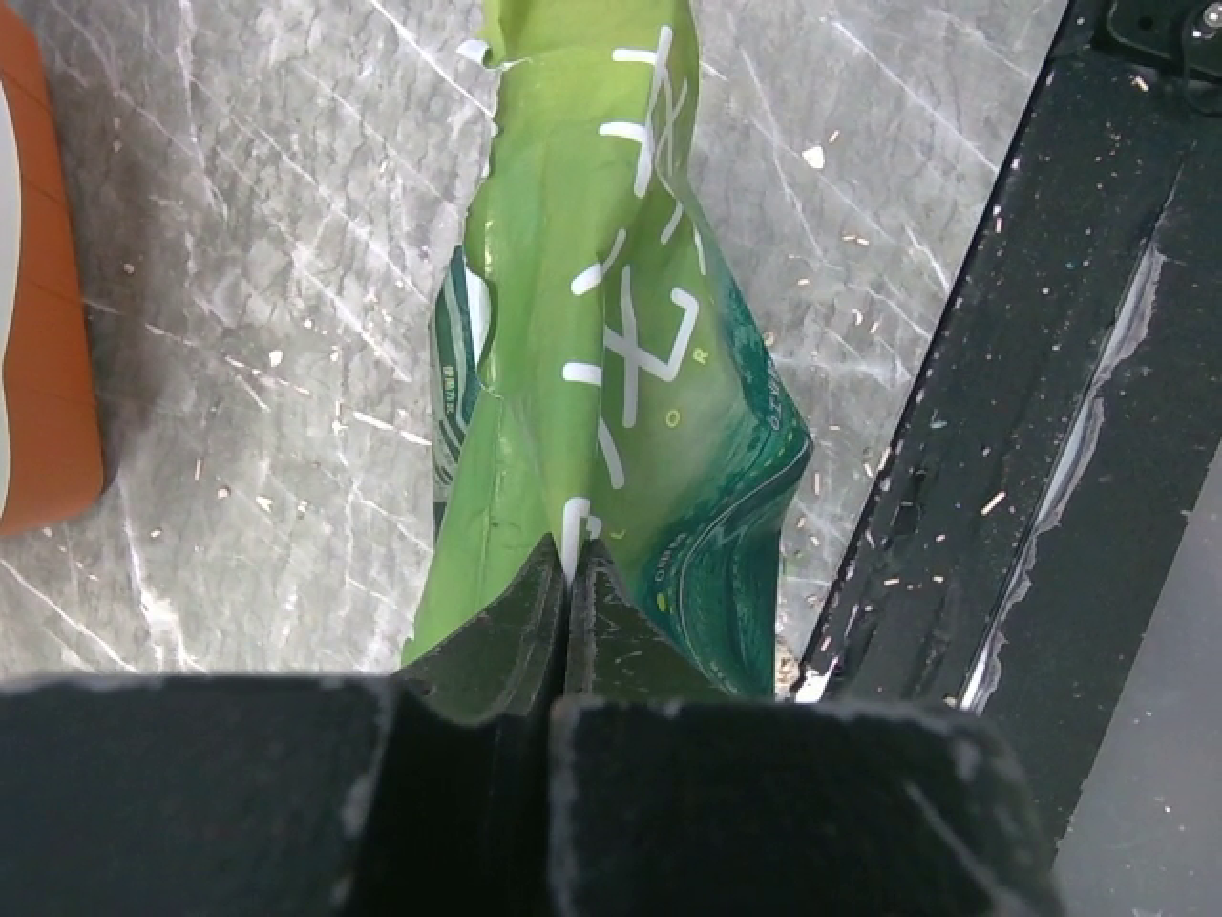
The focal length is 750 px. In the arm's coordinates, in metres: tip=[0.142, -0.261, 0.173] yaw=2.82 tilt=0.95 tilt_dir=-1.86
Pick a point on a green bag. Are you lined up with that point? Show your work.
Green bag: at (663, 373)
Spot straight below the gripper: (616, 533)
Gap right in the picture ≈ 0.016 m
Gap up in the picture ≈ 0.036 m
Picture right, in the arm's axes = (cos(yaw), sin(yaw)) = (cos(2.82), sin(2.82)) = (-0.949, 0.316)
Picture up, in the arm's axes = (-sin(yaw), cos(yaw)) = (-0.316, -0.949)
Move = gap right × picture right + gap up × picture up = 0.016 × (-0.949, 0.316) + 0.036 × (-0.316, -0.949) = (-0.027, -0.029) m
Goal = tip + move = (0.142, -0.261) + (-0.027, -0.029) = (0.115, -0.290) m
Length of the move = √((-0.027)² + (-0.029)²) = 0.040 m
Lined up (within 0.02 m)? 0.040 ≥ 0.02, so no
